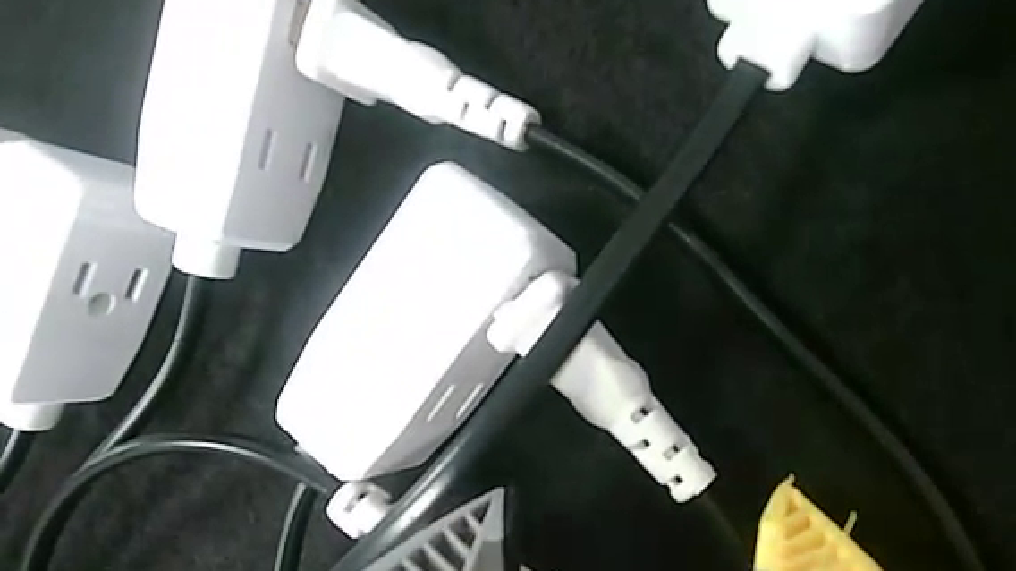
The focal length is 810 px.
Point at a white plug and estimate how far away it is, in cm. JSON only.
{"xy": [84, 269], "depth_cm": 14.9}
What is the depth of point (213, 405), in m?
0.166
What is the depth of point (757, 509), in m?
0.129
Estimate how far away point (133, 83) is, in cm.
17.3
